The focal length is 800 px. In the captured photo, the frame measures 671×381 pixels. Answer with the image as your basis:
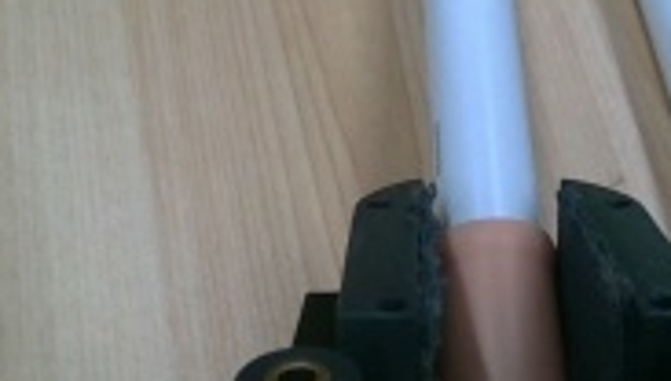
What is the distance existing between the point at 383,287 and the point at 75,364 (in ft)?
0.219

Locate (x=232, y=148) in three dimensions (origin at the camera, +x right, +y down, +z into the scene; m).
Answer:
(-0.017, -0.007, 0.139)

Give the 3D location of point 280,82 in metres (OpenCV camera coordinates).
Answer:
(-0.009, -0.019, 0.145)

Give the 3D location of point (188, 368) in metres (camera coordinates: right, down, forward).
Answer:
(-0.022, 0.027, 0.123)

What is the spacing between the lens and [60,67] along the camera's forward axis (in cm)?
14.9

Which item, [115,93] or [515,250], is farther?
[115,93]

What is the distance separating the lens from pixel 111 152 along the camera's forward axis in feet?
0.460

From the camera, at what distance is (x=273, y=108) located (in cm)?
14.2

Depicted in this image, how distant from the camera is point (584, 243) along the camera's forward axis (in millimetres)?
81

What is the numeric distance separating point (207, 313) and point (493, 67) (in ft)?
0.190

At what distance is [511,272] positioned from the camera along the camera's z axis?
90 millimetres

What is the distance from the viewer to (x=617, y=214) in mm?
84

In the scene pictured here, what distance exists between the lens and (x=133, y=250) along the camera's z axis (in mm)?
132

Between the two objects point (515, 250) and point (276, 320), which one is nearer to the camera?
point (515, 250)

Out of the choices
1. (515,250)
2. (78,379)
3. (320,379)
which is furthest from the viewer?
(78,379)

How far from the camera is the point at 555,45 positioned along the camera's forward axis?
0.476ft

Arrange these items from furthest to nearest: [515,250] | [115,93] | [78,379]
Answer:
[115,93], [78,379], [515,250]

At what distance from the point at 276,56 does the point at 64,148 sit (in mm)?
40

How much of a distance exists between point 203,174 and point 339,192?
0.023 meters

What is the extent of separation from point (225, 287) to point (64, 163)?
3.6 cm

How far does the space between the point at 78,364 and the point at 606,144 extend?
93 millimetres

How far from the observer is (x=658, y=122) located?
137 millimetres

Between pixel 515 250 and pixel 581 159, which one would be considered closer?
pixel 515 250
